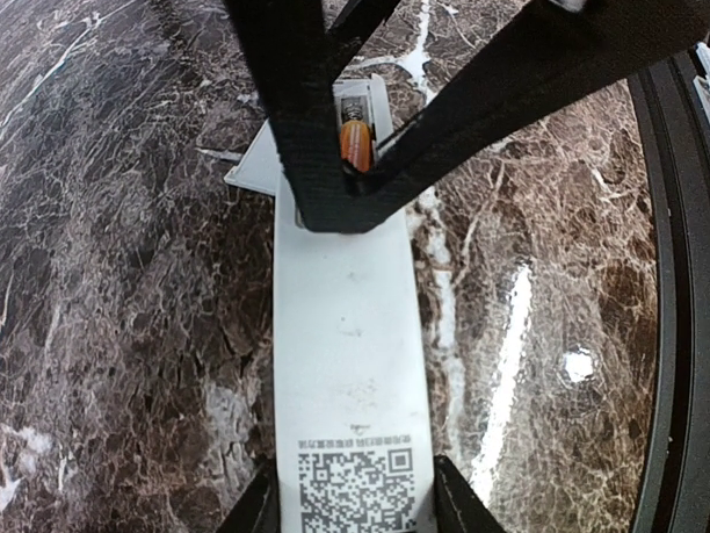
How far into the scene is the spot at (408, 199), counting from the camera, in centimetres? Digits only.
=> 7.7
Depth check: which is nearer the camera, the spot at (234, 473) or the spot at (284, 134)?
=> spot at (284, 134)
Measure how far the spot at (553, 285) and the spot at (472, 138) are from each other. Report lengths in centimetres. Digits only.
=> 7.7
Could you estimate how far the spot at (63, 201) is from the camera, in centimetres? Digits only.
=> 13.5
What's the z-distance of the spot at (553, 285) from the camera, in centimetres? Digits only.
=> 11.8
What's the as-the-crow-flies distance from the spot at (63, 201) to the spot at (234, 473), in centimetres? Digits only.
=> 12.9
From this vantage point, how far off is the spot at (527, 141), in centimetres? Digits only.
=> 14.2
